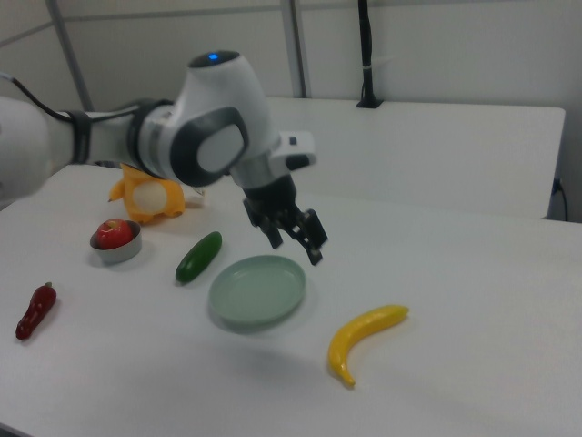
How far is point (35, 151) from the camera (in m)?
0.526
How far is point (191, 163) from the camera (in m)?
0.657
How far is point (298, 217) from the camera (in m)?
0.807
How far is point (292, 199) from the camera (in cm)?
80.9
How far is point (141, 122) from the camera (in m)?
0.699
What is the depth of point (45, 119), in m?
0.558
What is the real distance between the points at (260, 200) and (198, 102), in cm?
18.3
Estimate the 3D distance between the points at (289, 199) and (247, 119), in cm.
14.8
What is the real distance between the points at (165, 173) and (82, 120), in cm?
11.7
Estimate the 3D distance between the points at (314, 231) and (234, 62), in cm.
26.8
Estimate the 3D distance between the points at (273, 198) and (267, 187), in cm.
2.0
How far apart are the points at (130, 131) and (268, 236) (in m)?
0.297
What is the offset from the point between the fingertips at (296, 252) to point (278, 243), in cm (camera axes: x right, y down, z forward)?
-3.0, -1.4, 2.9
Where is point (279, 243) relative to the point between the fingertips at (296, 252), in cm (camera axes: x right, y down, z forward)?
-2.9, -1.3, 3.0
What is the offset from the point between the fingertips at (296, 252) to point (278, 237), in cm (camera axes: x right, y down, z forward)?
-3.0, -2.4, 2.5
